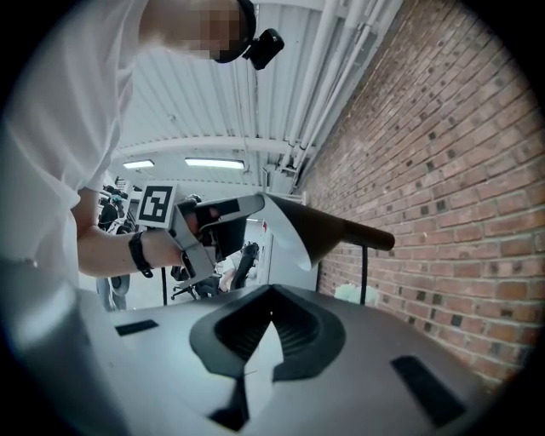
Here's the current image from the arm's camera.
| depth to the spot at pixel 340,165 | 111.6 centimeters |
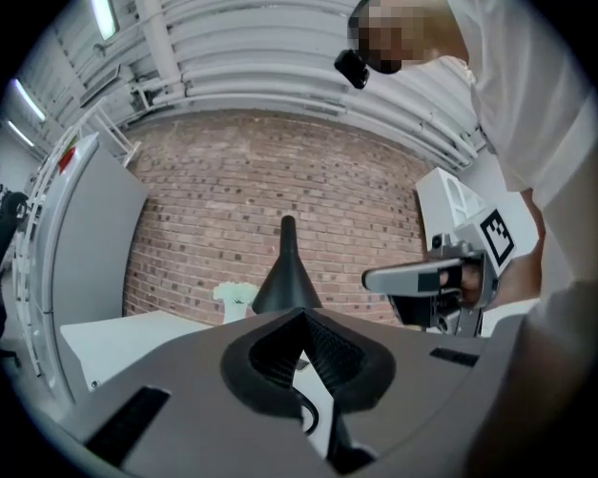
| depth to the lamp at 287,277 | 27.1 centimeters |
